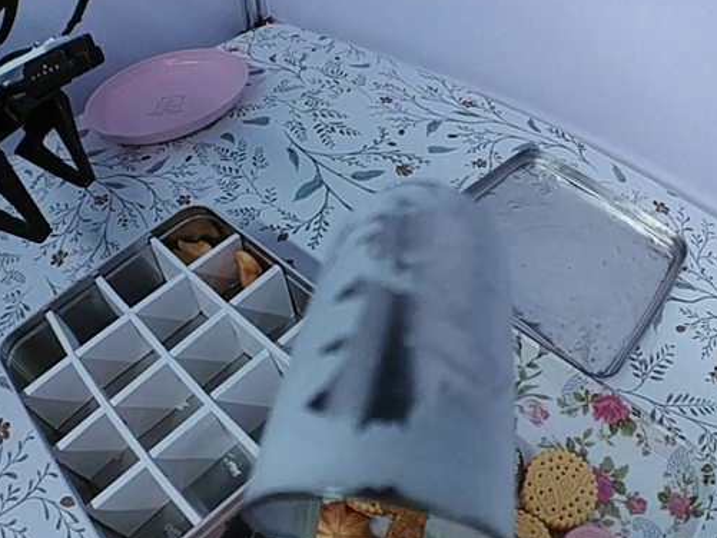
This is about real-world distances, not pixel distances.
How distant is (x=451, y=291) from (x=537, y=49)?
494 millimetres

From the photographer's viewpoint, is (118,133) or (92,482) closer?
(92,482)

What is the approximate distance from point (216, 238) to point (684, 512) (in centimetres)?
36.4

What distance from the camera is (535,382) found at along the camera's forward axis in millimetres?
296

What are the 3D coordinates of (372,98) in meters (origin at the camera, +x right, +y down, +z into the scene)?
(0.016, -0.191, 0.522)

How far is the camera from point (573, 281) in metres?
0.350

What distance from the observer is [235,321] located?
0.272 metres

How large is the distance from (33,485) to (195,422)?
14.3cm

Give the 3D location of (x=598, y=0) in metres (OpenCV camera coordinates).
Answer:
(0.235, -0.260, 0.385)

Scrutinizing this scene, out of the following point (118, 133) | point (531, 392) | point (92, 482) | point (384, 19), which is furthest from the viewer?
point (384, 19)

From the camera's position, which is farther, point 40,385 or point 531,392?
point 531,392

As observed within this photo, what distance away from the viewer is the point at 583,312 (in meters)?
0.330

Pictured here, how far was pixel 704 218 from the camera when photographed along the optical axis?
15.67 inches

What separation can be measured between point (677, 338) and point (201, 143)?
0.472 m

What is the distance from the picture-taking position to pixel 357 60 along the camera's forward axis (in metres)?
0.587

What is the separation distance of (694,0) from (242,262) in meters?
0.445

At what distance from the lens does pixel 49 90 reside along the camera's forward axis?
10.11 inches

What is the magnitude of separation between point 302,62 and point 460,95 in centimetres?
20.8

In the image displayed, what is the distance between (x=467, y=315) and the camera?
72mm

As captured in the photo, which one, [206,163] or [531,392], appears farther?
[206,163]

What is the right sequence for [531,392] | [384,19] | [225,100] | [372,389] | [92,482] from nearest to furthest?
[372,389] < [92,482] < [531,392] < [225,100] < [384,19]

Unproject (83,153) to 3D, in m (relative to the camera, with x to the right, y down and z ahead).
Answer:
(-0.218, -0.090, 0.337)

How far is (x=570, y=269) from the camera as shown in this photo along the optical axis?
0.357 m
